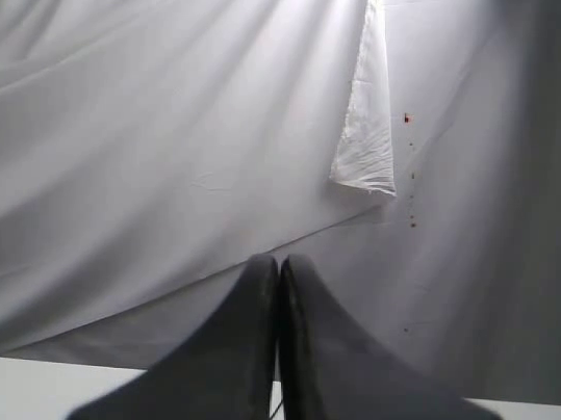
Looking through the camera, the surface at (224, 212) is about 4.1 ft away.
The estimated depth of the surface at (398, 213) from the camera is 3.9 ft.
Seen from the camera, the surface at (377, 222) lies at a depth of 3.9 ft.
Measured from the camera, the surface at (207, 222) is 4.1 ft away.
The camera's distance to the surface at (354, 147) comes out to 3.7 ft.
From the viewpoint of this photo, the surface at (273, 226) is 4.0 ft away.
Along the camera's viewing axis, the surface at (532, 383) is 4.0 ft out.
